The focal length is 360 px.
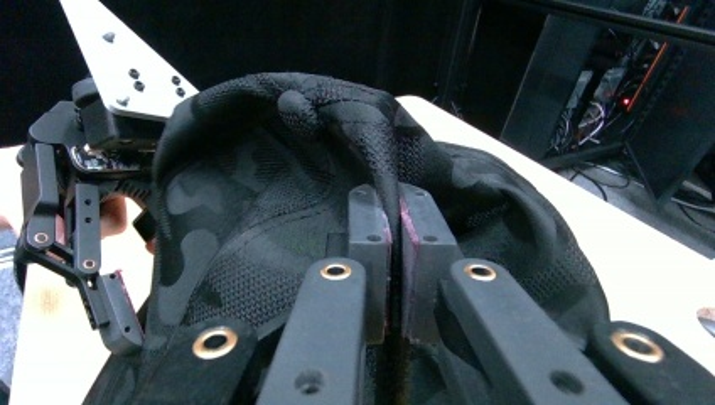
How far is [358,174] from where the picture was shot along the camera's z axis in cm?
10.9

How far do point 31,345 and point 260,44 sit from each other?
82.4cm

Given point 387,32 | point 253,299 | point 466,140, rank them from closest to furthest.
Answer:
1. point 253,299
2. point 466,140
3. point 387,32

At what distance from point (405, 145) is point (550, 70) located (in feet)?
4.646

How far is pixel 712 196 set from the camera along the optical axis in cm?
160.4

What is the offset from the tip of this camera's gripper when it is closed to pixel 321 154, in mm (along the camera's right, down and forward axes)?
(-19, -19, 9)

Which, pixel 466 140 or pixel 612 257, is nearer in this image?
pixel 612 257

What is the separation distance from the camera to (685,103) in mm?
1367

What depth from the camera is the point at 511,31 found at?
49.34 inches

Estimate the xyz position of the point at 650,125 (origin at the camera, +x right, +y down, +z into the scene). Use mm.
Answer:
(1303, -339, 1581)

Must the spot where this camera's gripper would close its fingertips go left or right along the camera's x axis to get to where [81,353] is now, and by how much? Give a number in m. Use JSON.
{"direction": "left", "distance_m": 0.208}

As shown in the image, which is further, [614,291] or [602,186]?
[602,186]

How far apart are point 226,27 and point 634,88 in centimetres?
175.7

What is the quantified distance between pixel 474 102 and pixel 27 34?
135.6 cm

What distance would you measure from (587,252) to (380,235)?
383 mm

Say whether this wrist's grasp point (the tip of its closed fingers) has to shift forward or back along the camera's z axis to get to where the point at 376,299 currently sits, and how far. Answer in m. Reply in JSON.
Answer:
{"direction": "back", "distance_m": 0.031}

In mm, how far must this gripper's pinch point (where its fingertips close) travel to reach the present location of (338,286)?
47

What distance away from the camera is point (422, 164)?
0.113m

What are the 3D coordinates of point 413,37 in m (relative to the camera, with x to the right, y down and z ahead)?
(0.186, -0.505, 1.109)

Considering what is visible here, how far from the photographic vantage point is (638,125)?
1.677 meters

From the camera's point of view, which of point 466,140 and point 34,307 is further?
point 466,140

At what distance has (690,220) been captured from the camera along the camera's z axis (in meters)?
1.497

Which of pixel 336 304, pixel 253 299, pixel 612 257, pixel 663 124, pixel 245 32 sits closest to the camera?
pixel 336 304

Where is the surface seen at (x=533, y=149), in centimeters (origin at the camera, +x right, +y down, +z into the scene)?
(73.1, -21.7, 146.7)

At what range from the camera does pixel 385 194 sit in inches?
3.72

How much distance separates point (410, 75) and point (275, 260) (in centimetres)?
118.8

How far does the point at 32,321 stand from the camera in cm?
28.3
